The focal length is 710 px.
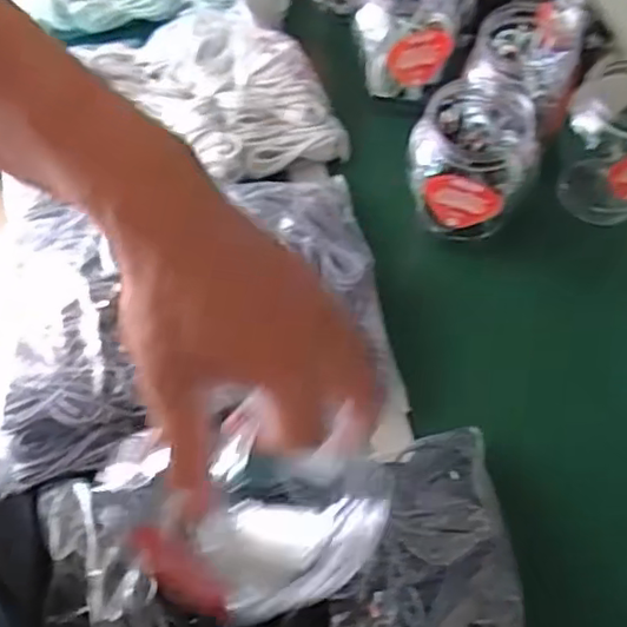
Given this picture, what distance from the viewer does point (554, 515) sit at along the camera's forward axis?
2.167 ft

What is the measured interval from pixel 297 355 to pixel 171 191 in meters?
0.09

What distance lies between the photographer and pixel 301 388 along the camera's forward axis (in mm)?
328

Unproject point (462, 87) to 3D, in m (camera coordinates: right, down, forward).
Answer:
(0.137, -0.208, 0.645)

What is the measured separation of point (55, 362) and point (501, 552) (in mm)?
393

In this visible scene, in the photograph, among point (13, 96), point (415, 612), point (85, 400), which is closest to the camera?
point (13, 96)

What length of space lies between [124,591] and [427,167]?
1.432 ft

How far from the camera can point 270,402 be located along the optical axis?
329mm

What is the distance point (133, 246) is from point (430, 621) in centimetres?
33.9

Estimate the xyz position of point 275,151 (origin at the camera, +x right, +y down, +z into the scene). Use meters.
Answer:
(-0.041, -0.174, 0.760)

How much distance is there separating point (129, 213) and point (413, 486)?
0.34 meters

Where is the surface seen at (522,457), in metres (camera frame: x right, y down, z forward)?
(0.205, 0.141, 0.689)

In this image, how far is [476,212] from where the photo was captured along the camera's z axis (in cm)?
65.3

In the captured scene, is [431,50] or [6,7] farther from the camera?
[431,50]

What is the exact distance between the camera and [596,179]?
764 millimetres

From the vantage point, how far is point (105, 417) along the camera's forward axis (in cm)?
60.9

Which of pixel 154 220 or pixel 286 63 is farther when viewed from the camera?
pixel 286 63

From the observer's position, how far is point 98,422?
61.5 centimetres

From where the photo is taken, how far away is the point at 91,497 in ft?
1.99

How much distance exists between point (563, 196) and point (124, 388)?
47.4 cm

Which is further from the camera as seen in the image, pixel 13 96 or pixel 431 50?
pixel 431 50

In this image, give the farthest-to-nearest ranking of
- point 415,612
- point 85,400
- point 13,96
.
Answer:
1. point 85,400
2. point 415,612
3. point 13,96

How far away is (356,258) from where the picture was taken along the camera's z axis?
0.67 metres
